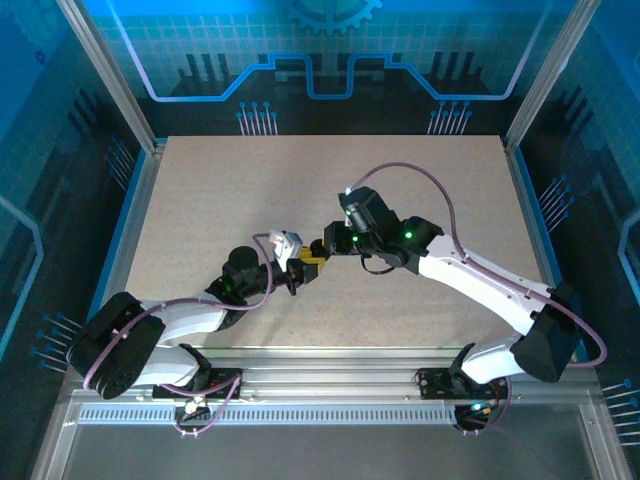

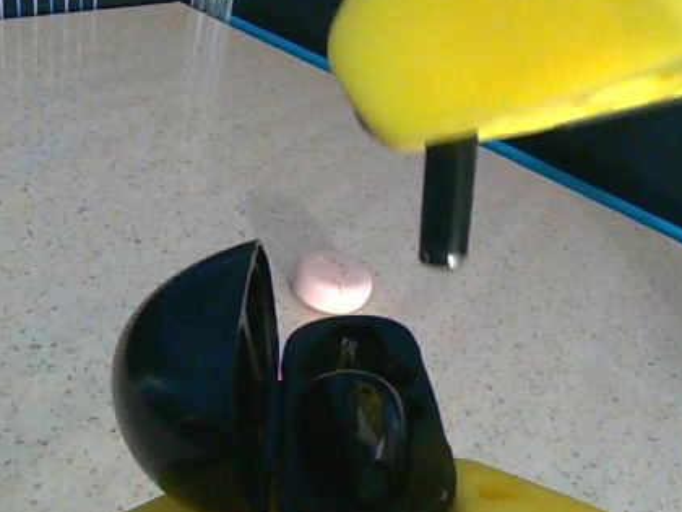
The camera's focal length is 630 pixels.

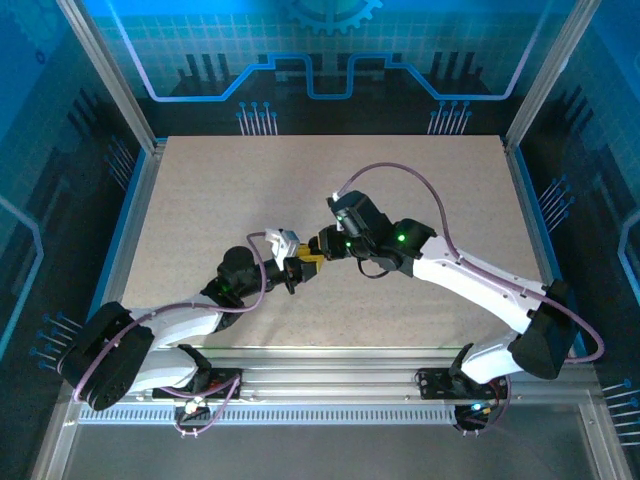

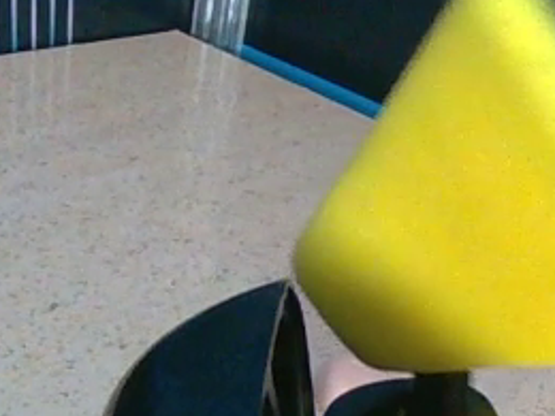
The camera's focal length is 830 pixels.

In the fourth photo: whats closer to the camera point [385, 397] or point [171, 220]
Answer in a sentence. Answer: Weighing point [385, 397] against point [171, 220] for camera distance, the nearer is point [385, 397].
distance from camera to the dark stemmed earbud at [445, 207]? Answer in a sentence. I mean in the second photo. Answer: In camera coordinates, the dark stemmed earbud at [445, 207] has a depth of 7.5 cm.
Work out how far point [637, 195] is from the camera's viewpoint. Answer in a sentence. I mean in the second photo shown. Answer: The photo places point [637, 195] at a depth of 65.7 cm.
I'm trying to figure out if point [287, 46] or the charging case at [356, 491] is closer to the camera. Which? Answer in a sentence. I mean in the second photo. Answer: Of point [287, 46] and the charging case at [356, 491], the camera is closer to the charging case at [356, 491].
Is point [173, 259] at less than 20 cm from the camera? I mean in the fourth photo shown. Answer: No.
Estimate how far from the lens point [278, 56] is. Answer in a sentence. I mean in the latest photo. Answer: Looking through the camera, point [278, 56] is about 87.6 cm away.
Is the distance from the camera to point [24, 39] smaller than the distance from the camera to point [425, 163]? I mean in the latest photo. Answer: No.
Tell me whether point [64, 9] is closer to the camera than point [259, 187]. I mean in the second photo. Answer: No.
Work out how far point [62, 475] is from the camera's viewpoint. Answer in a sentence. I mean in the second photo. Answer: From the lens, point [62, 475] is about 25.4 cm away.
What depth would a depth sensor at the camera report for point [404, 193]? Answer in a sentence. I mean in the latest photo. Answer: Judging by eye, point [404, 193] is 6.7 cm from the camera.
